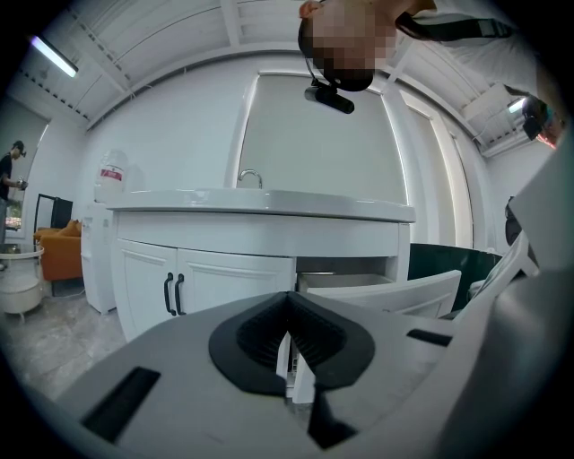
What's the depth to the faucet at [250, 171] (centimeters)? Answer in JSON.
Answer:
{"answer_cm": 67.9}
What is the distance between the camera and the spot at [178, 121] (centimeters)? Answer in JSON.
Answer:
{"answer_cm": 80.8}
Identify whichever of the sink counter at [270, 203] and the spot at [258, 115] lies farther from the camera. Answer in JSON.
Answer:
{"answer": "spot at [258, 115]"}
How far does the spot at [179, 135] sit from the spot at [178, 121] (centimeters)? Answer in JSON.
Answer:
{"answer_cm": 20.2}
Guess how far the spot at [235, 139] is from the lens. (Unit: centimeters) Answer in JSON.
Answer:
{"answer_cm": 85.8}
